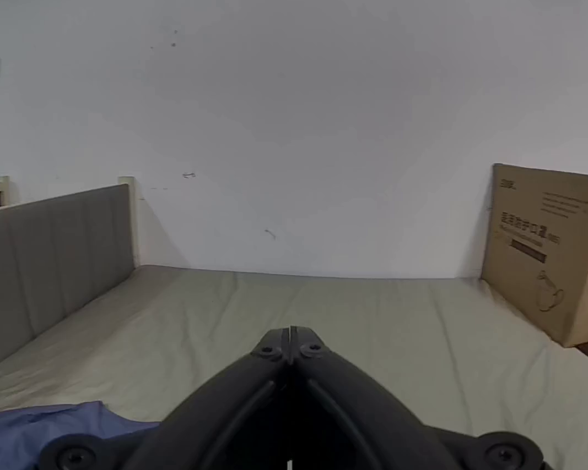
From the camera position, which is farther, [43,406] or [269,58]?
[269,58]

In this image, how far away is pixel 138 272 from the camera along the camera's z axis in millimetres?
1180

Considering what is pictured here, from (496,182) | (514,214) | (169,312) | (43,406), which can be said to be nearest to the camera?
(43,406)

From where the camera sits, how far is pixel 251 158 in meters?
1.157

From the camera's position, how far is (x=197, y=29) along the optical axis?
3.362ft

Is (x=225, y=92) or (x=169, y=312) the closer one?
(x=169, y=312)

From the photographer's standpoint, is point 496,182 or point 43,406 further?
point 496,182

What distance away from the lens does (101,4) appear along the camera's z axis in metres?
0.978

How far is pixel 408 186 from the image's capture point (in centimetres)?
116.6

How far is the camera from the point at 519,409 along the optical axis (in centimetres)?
48.4

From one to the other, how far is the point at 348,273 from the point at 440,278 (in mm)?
391

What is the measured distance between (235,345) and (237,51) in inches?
40.50

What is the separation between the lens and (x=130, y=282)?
1079 millimetres

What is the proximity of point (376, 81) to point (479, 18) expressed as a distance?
0.594 meters

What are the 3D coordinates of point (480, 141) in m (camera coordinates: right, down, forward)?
(0.775, -0.367, 1.107)

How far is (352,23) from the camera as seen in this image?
1.009m

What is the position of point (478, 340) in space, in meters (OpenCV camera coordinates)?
(0.512, 0.308, 0.758)

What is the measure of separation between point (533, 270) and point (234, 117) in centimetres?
121.9

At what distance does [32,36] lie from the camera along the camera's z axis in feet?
3.275

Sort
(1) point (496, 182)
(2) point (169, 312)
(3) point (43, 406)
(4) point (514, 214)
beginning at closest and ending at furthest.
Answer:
1. (3) point (43, 406)
2. (2) point (169, 312)
3. (4) point (514, 214)
4. (1) point (496, 182)

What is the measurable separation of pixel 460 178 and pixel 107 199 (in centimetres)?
136.7

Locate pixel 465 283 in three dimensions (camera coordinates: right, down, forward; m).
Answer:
(0.709, 0.213, 1.171)

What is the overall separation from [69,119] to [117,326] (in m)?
1.004
